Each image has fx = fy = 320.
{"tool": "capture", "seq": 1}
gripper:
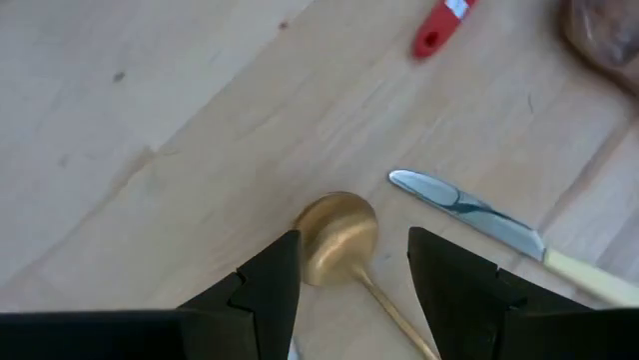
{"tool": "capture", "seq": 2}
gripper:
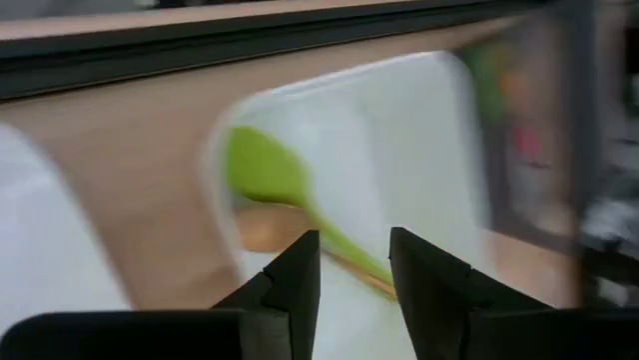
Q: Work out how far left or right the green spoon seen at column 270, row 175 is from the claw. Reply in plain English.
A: Should be 0.041 m to the left.
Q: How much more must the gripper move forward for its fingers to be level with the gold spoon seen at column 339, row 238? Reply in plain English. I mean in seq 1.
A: Estimated 0.039 m.
